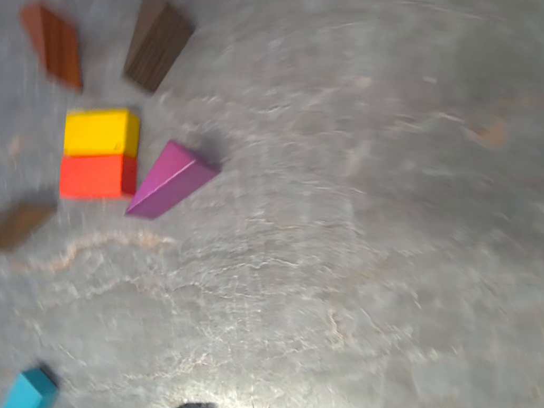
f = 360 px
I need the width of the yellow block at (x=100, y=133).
1.2 inches

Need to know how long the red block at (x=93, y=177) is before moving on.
2.4 inches

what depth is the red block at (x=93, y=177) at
10.4 inches

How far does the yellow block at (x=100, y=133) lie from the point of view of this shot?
10.5 inches

